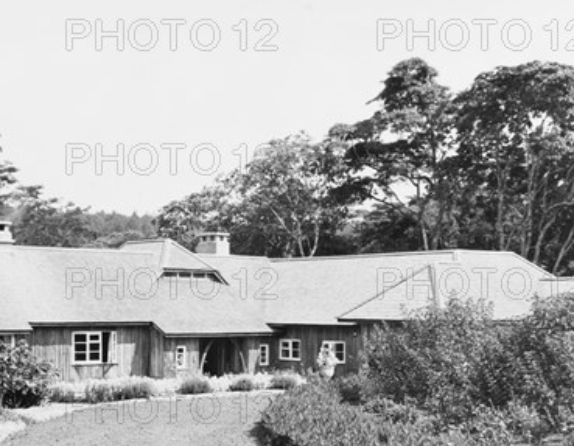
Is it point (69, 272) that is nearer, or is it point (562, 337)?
point (562, 337)

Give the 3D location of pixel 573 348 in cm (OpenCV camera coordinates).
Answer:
(634, 281, 1946)

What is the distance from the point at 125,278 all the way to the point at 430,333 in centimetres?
1743

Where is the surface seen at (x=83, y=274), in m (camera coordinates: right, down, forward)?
(-8.63, 2.17, 35.55)

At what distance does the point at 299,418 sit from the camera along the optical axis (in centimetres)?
1902

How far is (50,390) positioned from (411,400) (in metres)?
12.2

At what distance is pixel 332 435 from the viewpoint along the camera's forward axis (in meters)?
16.9

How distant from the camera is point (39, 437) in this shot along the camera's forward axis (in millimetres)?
20578

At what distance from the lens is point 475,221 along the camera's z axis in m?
55.3

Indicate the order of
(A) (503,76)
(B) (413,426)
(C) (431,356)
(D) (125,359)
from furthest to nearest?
(A) (503,76), (D) (125,359), (C) (431,356), (B) (413,426)

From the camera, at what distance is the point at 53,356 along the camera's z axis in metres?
31.8

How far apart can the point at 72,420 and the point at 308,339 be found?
49.0ft

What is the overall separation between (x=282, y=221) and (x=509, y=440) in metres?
41.4

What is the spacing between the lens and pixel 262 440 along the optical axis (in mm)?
20093

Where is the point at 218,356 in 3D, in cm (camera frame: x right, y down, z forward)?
(-297, 582, 3682)

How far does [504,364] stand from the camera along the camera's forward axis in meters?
21.0

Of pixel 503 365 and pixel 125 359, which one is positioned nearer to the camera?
pixel 503 365

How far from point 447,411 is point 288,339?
17618mm

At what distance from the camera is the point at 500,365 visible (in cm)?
2106

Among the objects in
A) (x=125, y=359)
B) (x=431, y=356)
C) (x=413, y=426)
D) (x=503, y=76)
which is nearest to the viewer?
(x=413, y=426)

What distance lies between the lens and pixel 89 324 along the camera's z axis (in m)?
32.6

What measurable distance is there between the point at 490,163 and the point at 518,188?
398 centimetres

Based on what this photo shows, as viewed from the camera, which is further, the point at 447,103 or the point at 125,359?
the point at 447,103
